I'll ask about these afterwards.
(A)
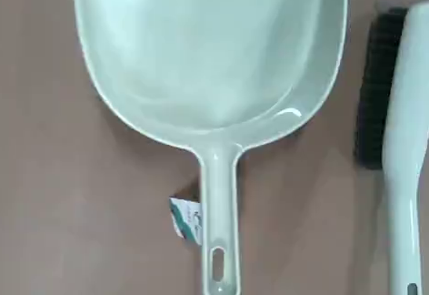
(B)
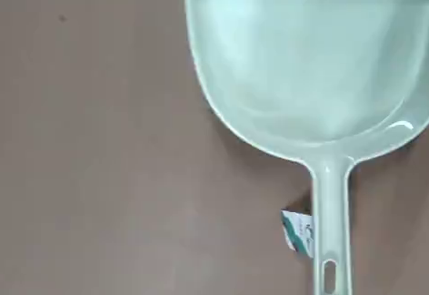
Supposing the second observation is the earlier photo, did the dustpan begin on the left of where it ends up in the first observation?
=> no
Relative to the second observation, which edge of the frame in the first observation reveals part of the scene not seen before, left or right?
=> right
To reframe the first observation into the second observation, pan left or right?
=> left
